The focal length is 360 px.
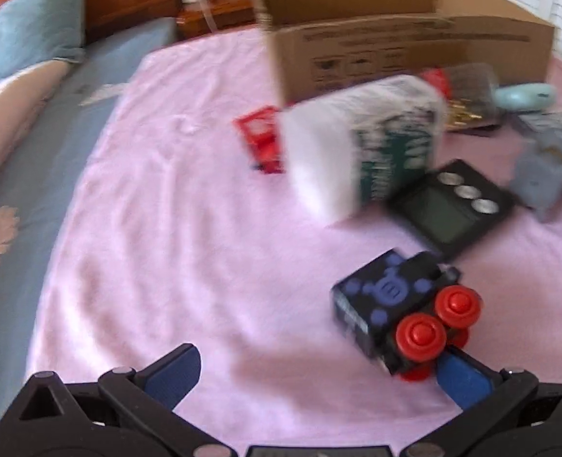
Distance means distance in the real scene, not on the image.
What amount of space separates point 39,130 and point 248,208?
0.61m

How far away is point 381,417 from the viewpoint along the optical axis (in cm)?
12.6

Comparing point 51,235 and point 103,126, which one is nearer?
point 51,235

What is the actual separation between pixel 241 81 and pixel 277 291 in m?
0.24

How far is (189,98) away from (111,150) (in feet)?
0.30

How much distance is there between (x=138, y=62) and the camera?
0.69 meters

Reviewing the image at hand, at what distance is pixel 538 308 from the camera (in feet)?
0.46

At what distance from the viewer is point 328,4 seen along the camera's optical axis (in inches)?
15.70

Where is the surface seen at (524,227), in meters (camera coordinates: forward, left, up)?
(0.173, -0.139, 0.003)

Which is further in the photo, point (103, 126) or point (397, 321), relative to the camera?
point (103, 126)

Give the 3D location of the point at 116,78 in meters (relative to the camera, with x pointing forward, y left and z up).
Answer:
(0.654, 0.349, 0.316)

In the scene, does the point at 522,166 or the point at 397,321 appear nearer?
the point at 397,321

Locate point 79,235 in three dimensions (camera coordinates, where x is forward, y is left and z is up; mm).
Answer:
(232, 146, -2)

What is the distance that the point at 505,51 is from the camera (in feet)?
0.73

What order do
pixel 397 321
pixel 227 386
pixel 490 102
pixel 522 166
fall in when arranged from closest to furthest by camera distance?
pixel 397 321 < pixel 227 386 < pixel 522 166 < pixel 490 102

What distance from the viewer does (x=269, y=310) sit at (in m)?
0.17

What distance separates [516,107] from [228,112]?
0.23 meters

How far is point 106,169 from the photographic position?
0.28 m

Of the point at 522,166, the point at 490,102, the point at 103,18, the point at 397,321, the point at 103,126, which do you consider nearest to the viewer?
the point at 397,321

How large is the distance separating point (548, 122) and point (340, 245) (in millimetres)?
205

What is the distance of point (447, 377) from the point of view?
0.11 metres

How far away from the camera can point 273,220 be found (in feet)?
0.68

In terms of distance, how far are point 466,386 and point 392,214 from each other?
0.347ft
